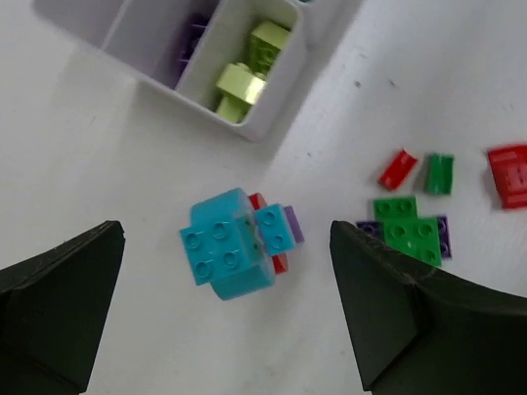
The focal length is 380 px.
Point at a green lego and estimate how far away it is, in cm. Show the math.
Pixel: (393, 207)
Endpoints: (375, 210), (417, 206)
Apparent span = √((417 - 375)² + (210 - 206)²) = 42 px
True span ≈ 3.1 cm
Depth = focal length · true span / apparent span = 380 · 3.1 / 42 = 28.0 cm
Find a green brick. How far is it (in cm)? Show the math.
Pixel: (438, 185)
Endpoints: (437, 195), (442, 156)
Apparent span = √((442 - 437)² + (195 - 156)²) = 39 px
True span ≈ 3.1 cm
Depth = focal length · true span / apparent span = 380 · 3.1 / 39 = 30.2 cm
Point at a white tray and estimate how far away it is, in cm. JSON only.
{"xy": [128, 1], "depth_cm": 24.9}
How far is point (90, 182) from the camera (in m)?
0.376
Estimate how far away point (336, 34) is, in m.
0.326
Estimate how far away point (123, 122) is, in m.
0.371
